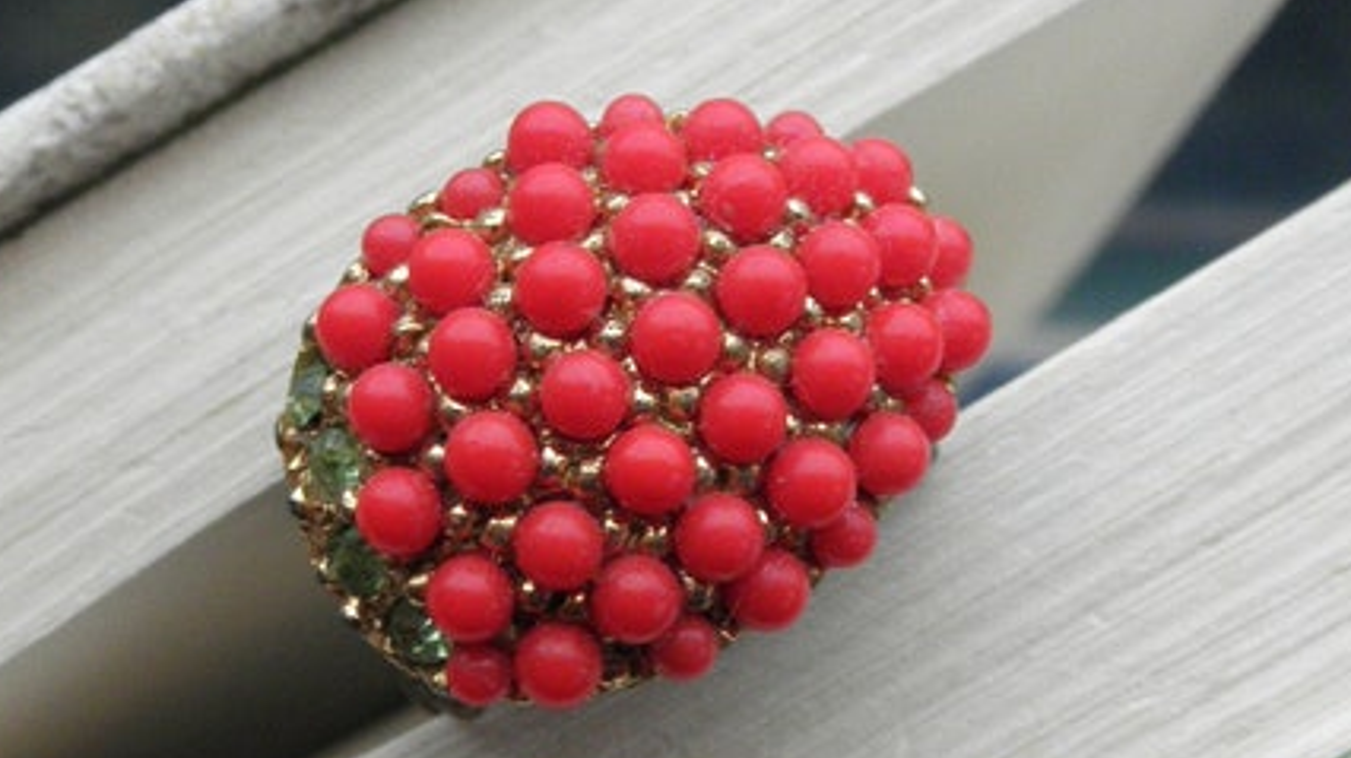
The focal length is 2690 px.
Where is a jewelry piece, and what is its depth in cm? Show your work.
Position in the image: (620, 394)
Opposite edges: (321, 572), (943, 217)
Span in pixels = sqrt((943 - 321)^2 + (572 - 217)^2) = 716 px
True span ≈ 2.6 cm
Distance from the camera = focal length * true span / span in pixels = 2690 * 2.6 / 716 = 9.8 cm
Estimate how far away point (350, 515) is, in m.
0.100
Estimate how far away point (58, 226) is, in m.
0.112
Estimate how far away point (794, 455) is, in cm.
9.7
